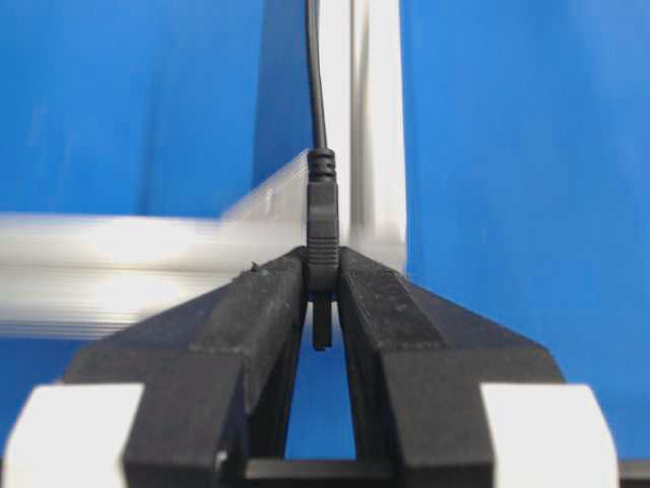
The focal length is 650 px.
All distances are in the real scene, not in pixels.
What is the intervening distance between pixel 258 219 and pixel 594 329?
0.122 metres

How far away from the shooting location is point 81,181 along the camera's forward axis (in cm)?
23.6

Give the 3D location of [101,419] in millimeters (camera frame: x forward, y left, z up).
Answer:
(65, 21, -18)

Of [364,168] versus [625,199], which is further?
[625,199]

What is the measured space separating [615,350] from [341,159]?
4.52 inches

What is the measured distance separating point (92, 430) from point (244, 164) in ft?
0.607

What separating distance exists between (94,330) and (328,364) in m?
0.076

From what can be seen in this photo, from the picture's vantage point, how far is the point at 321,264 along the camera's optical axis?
5.65 inches

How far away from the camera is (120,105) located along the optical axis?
0.250 metres

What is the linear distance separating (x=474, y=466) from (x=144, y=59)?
235 millimetres

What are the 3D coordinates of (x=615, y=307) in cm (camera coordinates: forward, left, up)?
(22.8, -10.7, -2.4)

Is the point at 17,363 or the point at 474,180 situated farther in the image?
the point at 474,180

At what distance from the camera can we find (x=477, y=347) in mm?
75

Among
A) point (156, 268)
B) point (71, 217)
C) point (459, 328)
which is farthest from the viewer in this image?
point (71, 217)

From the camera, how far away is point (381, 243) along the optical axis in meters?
0.203

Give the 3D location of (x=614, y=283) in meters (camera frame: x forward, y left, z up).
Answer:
(0.231, -0.108, -0.016)

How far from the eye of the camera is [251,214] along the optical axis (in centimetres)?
21.6

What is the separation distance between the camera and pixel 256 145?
0.806ft

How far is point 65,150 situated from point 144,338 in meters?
0.182

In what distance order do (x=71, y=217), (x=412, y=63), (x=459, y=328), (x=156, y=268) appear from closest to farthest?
1. (x=459, y=328)
2. (x=156, y=268)
3. (x=71, y=217)
4. (x=412, y=63)

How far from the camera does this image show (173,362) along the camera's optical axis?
0.073 m

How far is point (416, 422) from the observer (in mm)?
64
